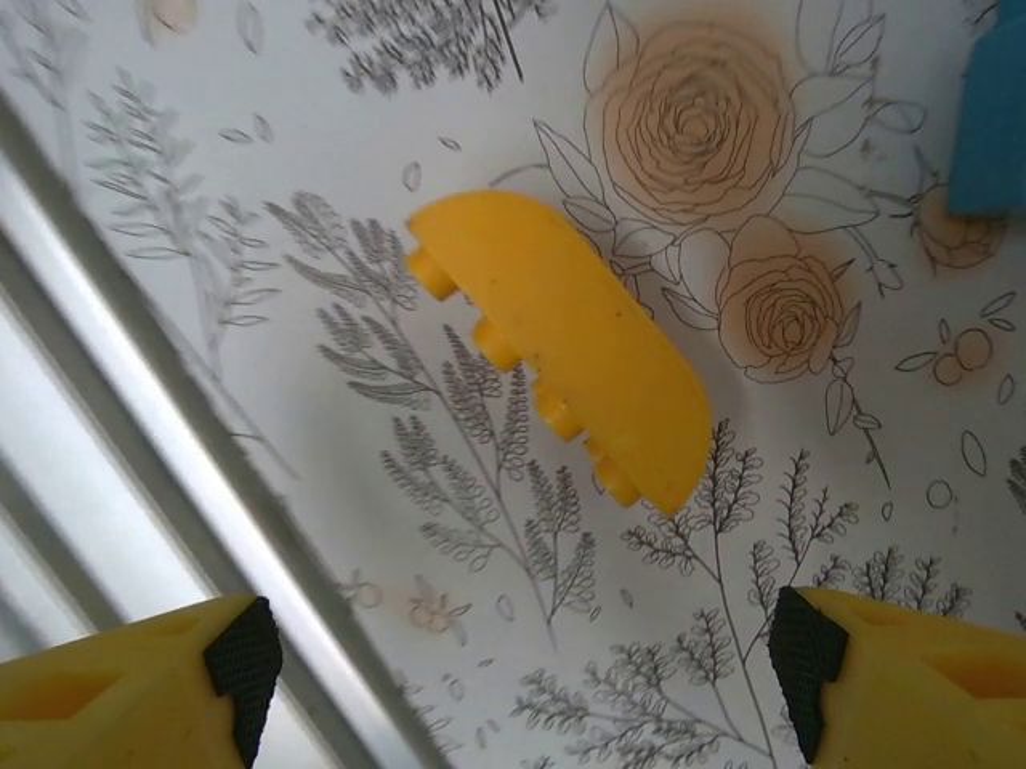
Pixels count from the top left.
How far does the curved orange lego extend at its longest?
Answer:
60 mm
What's the minimum gripper opening that fits around the curved orange lego?
Answer:
19 mm
